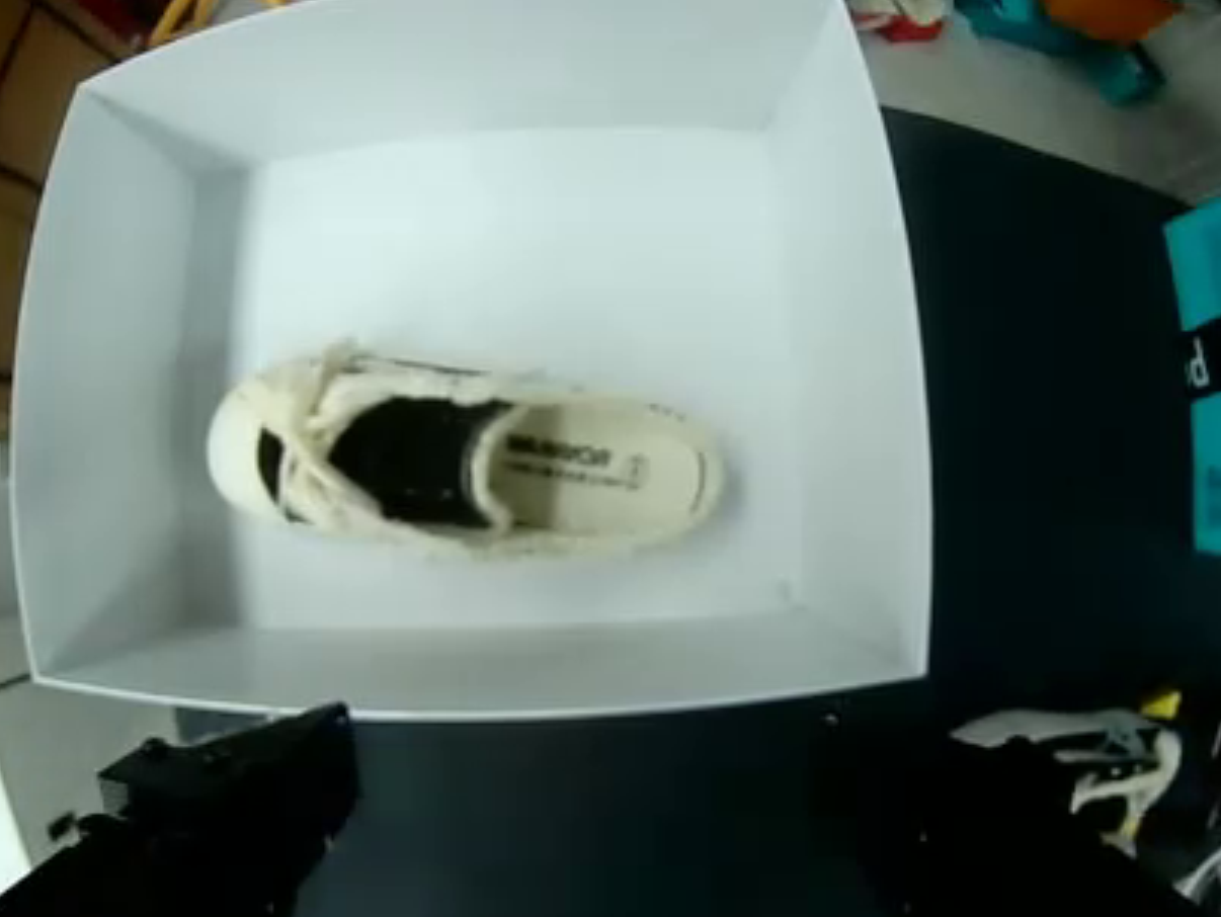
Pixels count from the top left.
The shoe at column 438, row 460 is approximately 8cm in width.
